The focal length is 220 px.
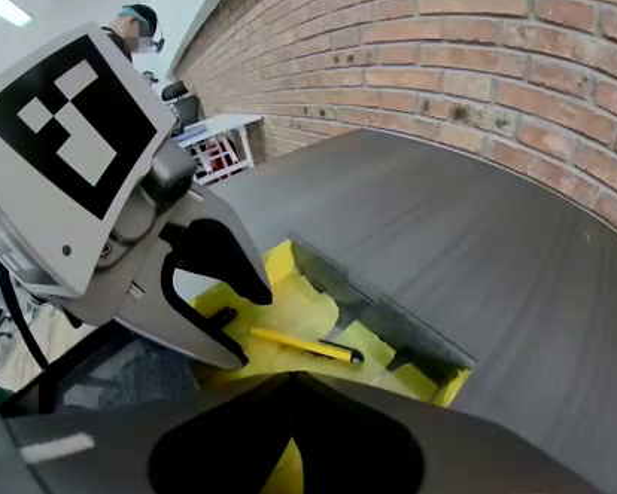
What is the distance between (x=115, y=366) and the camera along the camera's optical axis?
12.5 cm

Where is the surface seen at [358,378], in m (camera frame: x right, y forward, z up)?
(0.041, 0.161, -0.104)

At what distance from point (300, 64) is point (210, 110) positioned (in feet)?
5.358

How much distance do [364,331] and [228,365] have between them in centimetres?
12.0

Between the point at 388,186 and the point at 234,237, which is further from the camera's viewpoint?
the point at 388,186

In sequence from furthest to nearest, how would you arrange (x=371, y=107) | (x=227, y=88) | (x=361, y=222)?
1. (x=227, y=88)
2. (x=371, y=107)
3. (x=361, y=222)

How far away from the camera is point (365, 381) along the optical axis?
15.8cm

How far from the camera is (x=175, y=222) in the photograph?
0.120m

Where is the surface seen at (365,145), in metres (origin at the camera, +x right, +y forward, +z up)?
(0.144, 0.538, 0.256)

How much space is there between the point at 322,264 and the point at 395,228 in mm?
142

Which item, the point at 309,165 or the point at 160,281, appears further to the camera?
the point at 309,165

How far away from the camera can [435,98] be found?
0.436 metres

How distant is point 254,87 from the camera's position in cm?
106.6

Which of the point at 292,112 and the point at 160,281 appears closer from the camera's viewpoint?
the point at 160,281

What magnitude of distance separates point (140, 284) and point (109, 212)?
4.5 cm

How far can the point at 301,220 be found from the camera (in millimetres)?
333

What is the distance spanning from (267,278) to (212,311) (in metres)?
0.077

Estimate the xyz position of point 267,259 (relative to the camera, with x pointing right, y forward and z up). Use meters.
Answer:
(-0.042, 0.226, -0.013)

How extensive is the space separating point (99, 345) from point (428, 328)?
0.259 metres

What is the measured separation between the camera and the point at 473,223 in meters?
0.277

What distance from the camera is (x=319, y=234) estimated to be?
1.000ft

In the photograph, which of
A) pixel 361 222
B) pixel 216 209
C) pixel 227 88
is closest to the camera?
pixel 216 209

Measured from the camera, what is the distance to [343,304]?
0.208 metres
